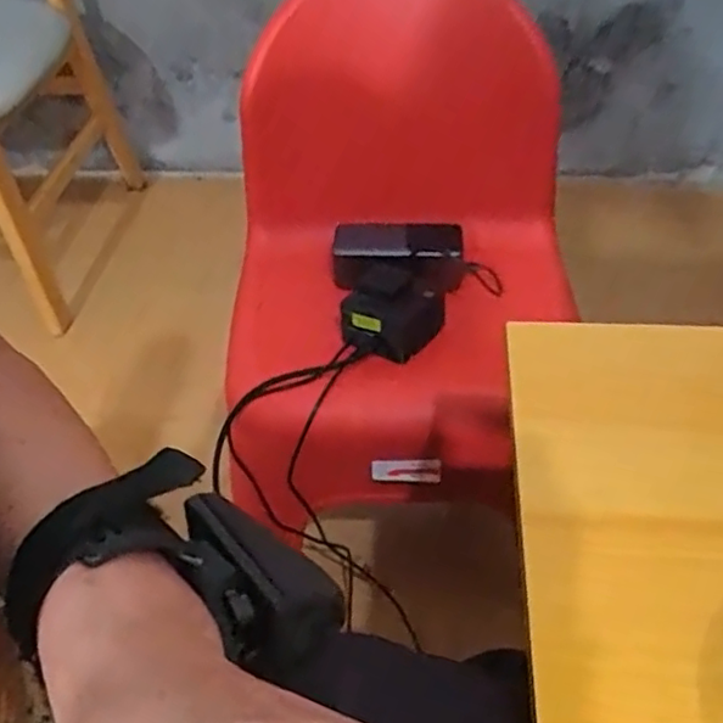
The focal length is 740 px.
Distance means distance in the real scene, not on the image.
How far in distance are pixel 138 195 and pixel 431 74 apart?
2.849 feet

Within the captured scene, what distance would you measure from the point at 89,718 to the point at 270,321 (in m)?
0.642

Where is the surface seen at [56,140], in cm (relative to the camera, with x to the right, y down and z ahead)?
(-56.1, -40.6, 136.6)

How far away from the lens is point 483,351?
668mm

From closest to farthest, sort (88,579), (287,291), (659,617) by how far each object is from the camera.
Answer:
(88,579)
(659,617)
(287,291)

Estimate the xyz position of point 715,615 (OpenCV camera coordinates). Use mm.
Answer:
(147, 106, 311)

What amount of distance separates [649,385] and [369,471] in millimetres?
326

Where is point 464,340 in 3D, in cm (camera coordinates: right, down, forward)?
(9.5, -2.0, 68.9)

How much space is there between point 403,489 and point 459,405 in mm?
100

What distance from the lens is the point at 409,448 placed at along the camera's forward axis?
25.86 inches

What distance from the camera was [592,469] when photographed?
371 millimetres

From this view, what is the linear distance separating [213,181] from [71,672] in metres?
1.385

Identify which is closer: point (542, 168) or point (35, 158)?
point (542, 168)

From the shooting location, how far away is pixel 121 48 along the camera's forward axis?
129.6 cm

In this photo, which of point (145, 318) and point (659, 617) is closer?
point (659, 617)

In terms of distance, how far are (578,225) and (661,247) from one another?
147 mm

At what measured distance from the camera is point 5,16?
3.822 feet

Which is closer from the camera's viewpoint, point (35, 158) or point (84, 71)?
point (84, 71)

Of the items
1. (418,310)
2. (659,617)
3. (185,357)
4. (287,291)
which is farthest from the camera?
(185,357)

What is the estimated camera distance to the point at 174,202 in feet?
4.889

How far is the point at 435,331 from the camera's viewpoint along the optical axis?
0.681m

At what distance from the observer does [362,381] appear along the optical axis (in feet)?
2.177

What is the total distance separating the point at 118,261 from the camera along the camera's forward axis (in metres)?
1.421
